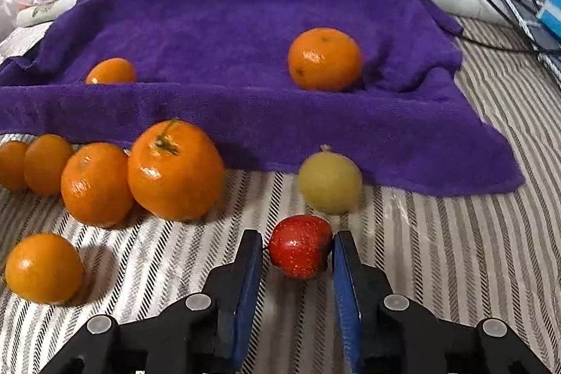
Query: Exchanging the loose orange at (45, 267) with the small red fruit at (300, 246), does the loose orange at (45, 267) travel toward the image's right or left side?
Options: right | left
Result: right
Query: Turn this picture through a half turn: is the loose orange at (45, 267) then on the right or left of it?
Options: left | right
Result: right
Query: Which side of the small red fruit at (300, 246), left or right from the camera's view, can a gripper come in from sideways with no risk of bumping the big orange at (175, 170)?
Options: right | left
Result: right
